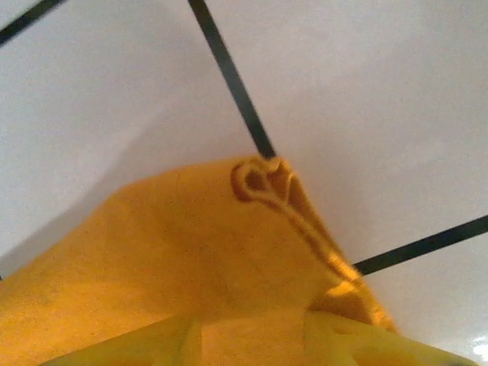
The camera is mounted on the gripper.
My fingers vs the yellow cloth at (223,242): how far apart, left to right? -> 0.008 m left
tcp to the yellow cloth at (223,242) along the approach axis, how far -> 0.012 m
